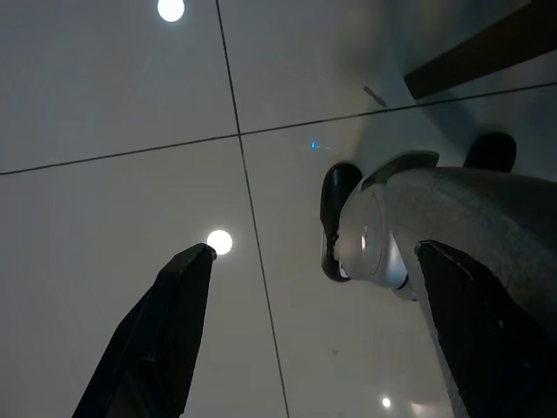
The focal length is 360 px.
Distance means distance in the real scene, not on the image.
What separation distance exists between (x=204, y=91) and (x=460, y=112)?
1.345 feet

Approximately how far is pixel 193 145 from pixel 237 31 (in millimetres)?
188

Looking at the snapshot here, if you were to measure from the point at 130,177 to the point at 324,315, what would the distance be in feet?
1.318

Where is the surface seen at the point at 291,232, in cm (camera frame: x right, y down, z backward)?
(1.8, 4.2, -60.0)

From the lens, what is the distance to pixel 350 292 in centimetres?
61.5

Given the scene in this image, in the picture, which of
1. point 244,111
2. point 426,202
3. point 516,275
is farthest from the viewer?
point 244,111

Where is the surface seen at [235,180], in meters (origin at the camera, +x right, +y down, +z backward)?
(-0.075, -0.045, -0.581)

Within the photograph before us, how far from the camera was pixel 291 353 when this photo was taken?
632 millimetres

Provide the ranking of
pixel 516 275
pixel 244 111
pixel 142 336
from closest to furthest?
pixel 142 336 < pixel 516 275 < pixel 244 111

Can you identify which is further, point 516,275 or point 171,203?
point 171,203

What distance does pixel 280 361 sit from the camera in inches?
24.94

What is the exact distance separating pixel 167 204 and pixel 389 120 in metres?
0.384

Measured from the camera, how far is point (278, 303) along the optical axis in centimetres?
61.2

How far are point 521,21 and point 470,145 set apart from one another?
0.290m

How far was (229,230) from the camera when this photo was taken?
595 millimetres

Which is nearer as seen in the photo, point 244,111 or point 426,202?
point 426,202

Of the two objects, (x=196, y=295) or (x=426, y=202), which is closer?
(x=196, y=295)

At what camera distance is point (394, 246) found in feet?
0.741

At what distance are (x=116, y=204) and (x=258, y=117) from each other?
0.902 ft

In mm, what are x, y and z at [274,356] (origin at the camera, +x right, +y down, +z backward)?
(-12, 265, -632)

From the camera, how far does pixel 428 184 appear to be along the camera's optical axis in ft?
0.568

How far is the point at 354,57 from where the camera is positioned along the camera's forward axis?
0.551 metres

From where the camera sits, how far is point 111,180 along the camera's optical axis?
578 millimetres
